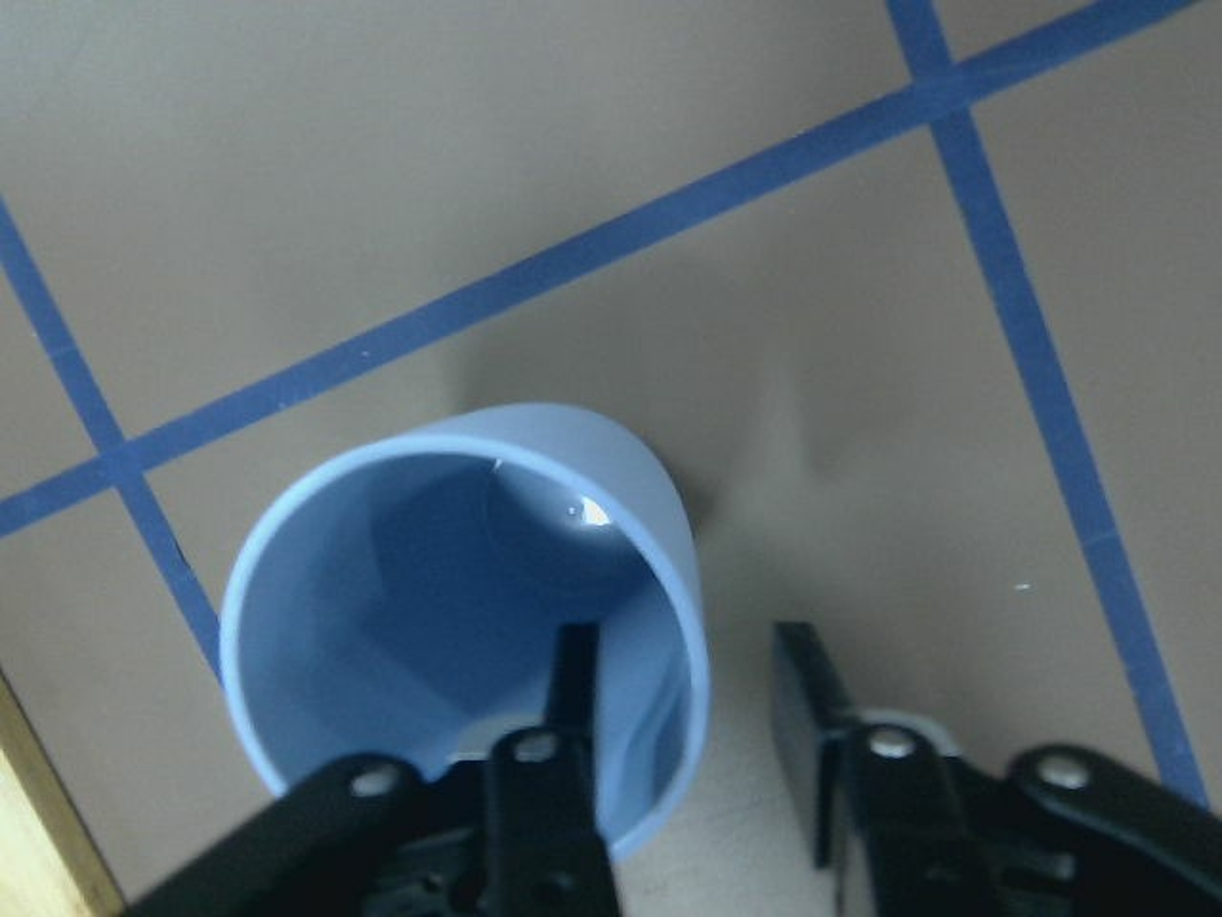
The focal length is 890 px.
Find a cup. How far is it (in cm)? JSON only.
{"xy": [405, 587], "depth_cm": 20.6}
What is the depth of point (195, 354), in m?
0.229
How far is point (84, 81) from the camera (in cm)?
22.3
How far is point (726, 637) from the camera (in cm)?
22.4
